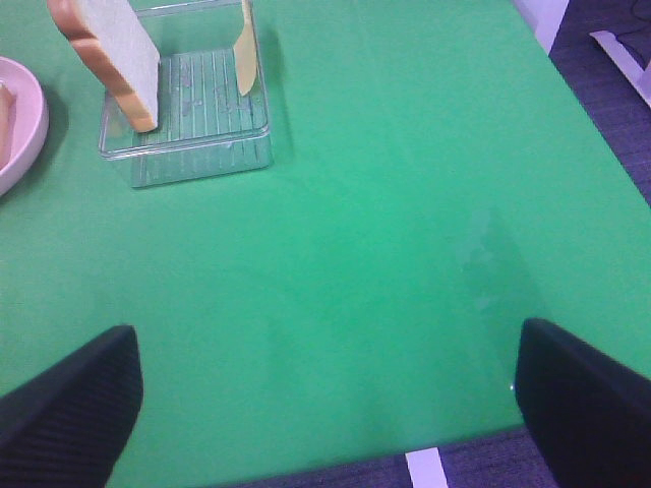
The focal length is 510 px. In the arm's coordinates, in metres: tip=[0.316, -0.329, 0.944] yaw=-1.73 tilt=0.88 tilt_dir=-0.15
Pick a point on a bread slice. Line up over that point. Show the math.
Bread slice: at (103, 29)
Spot straight below the gripper: (323, 451)
Error right in the picture ≈ -0.165 m
Error up in the picture ≈ 0.292 m
Picture right, in the arm's axes = (cos(yaw), sin(yaw)) = (cos(-1.73), sin(-1.73)) = (-0.159, -0.987)
Picture up, in the arm's axes = (-sin(yaw), cos(yaw)) = (0.987, -0.159)
Move = error right × picture right + error up × picture up = -0.165 × (-0.159, -0.987) + 0.292 × (0.987, -0.159) = (0.314, 0.116) m
Target = tip + move = (0.316, -0.329) + (0.314, 0.116) = (0.630, -0.213) m
Length of the move = √(0.314² + 0.116²) = 0.335 m
Lined up before the move (within 0.02 m)? 0.335 ≥ 0.02, so no
